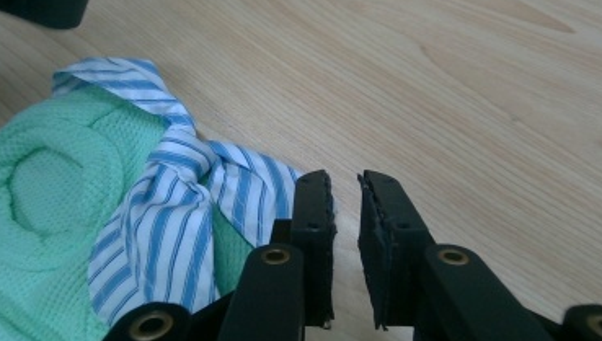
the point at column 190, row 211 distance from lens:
13.2 cm
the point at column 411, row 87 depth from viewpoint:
16.9 cm
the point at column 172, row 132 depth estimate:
14.6 cm
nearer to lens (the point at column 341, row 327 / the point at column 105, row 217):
the point at column 341, row 327
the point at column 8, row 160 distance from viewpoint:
16.7 cm
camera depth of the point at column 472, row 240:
13.5 cm
